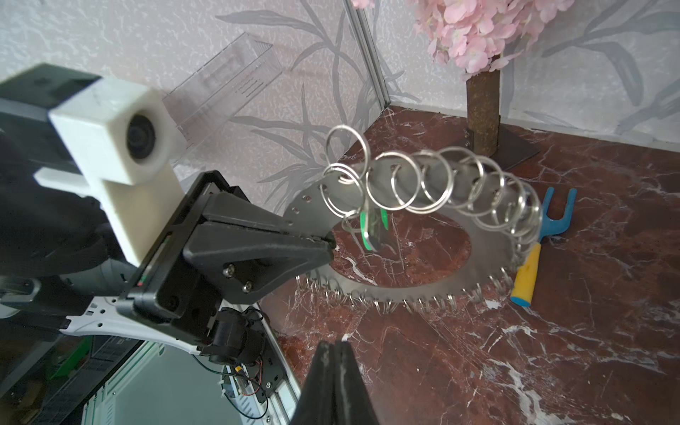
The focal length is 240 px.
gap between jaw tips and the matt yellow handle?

409 millimetres

